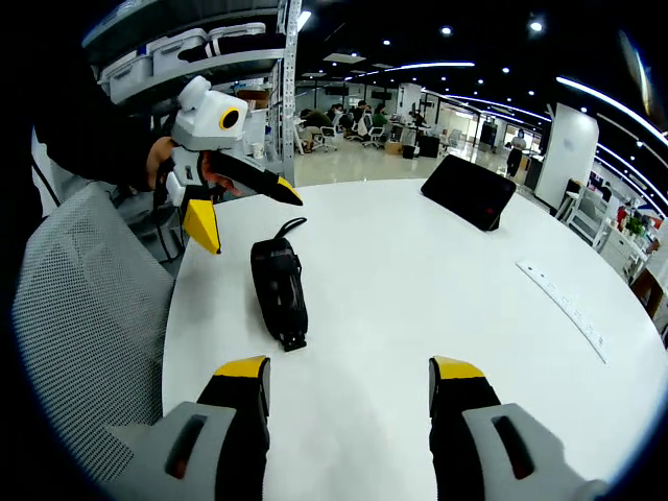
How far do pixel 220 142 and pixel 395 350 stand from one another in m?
0.30

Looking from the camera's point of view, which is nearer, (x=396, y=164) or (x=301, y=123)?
(x=396, y=164)

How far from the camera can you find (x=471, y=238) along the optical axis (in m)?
0.40

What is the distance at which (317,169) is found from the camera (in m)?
3.14

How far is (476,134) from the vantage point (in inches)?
172.54

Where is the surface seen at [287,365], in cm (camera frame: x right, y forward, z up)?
(-5.5, 19.5, -10.8)

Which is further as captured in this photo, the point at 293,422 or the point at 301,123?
the point at 301,123

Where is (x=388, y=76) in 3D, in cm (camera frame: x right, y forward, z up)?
(125.1, 447.3, 489.3)

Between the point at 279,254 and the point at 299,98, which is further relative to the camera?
the point at 299,98

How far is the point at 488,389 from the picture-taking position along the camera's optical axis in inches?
2.47

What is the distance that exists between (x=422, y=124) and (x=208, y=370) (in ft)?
18.70

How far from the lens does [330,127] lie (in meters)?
3.95

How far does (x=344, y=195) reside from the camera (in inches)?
20.70

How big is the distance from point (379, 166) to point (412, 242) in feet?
11.04

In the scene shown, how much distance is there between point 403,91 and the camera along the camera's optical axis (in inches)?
181.84

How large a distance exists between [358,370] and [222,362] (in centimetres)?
14.1

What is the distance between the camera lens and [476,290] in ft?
0.94

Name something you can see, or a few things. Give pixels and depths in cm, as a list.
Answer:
- little hook (293, 339): 21.0 cm
